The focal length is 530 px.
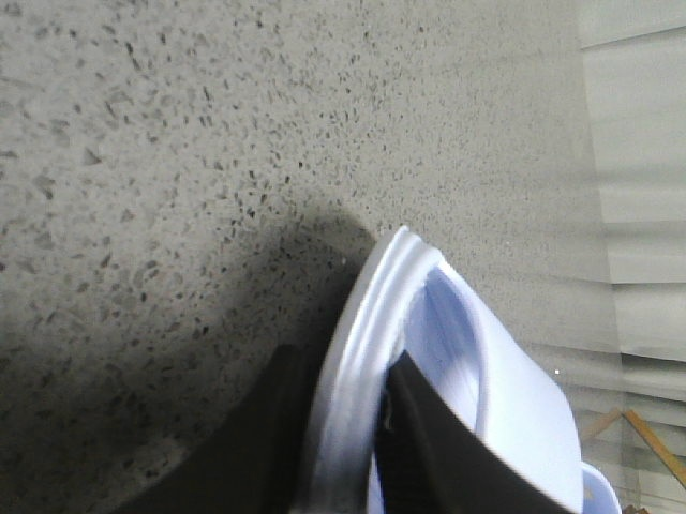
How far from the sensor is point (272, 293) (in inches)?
6.00

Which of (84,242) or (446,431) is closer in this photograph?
(446,431)

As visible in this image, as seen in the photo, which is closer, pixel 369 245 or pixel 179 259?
pixel 179 259

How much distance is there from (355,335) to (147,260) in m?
0.050

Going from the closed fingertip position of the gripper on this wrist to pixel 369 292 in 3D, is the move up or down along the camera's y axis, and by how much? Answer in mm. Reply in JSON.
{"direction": "up", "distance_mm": 21}

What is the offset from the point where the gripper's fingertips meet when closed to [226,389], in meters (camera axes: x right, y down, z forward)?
(-0.030, 0.007, 0.022)

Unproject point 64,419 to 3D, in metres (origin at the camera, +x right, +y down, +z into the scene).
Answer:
(-0.053, 0.035, 0.102)

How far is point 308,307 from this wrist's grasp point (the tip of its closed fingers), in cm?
5.2

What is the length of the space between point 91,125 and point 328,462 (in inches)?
3.12

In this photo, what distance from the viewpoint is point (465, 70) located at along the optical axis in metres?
0.278

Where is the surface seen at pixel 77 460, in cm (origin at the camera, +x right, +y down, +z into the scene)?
(-5.2, 4.4, 10.5)

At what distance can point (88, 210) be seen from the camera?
106mm

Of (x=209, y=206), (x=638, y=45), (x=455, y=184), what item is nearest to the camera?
(x=209, y=206)

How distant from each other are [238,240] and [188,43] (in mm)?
50

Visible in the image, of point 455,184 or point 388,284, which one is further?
point 455,184

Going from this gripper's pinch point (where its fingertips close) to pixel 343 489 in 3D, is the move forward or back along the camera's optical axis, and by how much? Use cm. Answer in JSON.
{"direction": "back", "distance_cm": 2.3}

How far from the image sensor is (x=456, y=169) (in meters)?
0.270

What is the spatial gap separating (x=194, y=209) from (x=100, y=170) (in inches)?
0.99

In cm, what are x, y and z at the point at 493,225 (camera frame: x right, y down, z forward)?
(9.1, -0.6, 32.2)

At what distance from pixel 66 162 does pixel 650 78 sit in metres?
0.596

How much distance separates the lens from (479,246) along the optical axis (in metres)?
0.302

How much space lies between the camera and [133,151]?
114 millimetres

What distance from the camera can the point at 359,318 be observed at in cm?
10.5

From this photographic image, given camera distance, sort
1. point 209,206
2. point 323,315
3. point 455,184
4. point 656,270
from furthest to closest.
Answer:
point 656,270, point 455,184, point 323,315, point 209,206

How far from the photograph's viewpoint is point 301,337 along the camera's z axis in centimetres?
16.4

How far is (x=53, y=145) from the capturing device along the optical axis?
0.100 metres

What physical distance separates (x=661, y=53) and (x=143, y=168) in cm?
56.8
